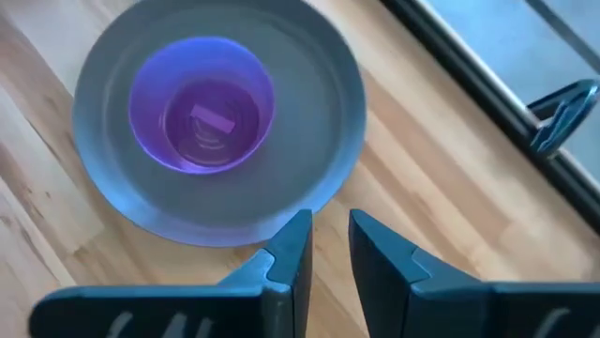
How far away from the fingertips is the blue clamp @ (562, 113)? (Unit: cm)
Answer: Approximately 33.0 centimeters
